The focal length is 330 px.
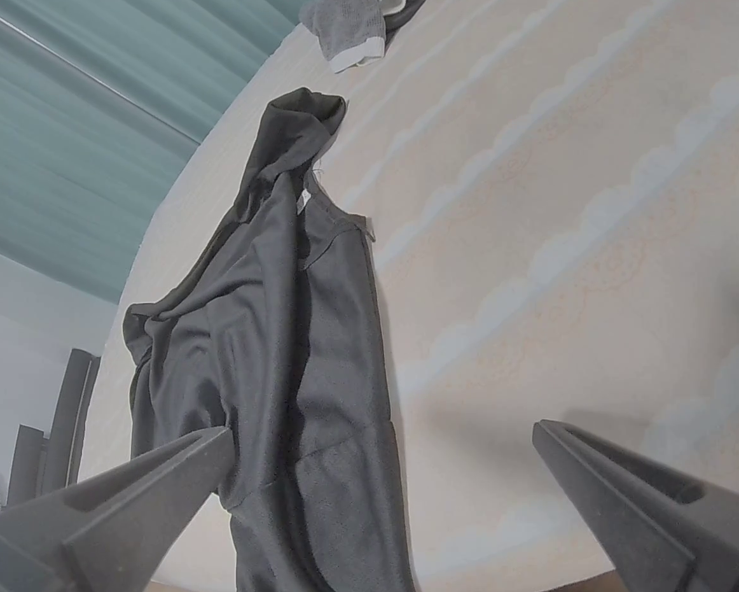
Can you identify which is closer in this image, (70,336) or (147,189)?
(147,189)

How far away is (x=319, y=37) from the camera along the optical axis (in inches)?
14.86

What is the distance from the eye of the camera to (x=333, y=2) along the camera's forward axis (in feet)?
1.031

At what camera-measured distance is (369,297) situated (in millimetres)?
182

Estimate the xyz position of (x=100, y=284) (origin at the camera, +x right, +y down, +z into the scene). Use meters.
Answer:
(-2.081, -0.052, 2.120)

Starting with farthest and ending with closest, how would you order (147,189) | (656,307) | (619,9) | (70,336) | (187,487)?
(70,336)
(147,189)
(619,9)
(656,307)
(187,487)

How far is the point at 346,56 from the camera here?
1.158 feet

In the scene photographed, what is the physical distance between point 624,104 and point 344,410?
203mm

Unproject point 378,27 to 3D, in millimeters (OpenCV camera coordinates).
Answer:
(9, -303, 303)

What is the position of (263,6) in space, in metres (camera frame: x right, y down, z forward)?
(-0.480, -1.268, 1.102)

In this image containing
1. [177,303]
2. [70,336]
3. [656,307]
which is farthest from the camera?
[70,336]

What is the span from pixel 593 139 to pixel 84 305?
305.9cm

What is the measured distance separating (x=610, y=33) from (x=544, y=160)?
103mm

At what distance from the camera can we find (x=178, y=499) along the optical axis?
6.6 centimetres

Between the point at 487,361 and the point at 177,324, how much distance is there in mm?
419

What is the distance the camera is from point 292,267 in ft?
0.800

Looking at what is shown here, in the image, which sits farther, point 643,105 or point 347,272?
point 347,272

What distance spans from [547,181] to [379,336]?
112 millimetres

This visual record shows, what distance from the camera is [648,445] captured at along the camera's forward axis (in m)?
0.081

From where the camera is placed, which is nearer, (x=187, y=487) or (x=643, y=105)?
(x=187, y=487)

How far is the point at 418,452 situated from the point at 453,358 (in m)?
0.044

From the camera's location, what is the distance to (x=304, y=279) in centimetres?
23.6

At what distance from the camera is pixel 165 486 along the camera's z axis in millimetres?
61
